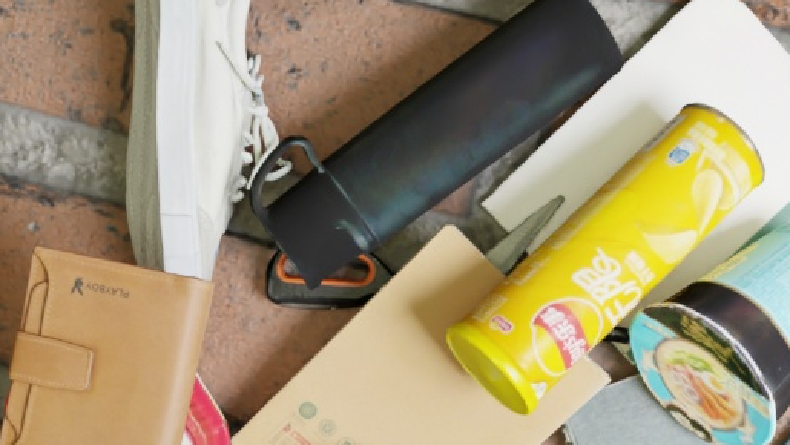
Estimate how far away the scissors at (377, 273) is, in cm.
93.0
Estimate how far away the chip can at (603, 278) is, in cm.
85.8
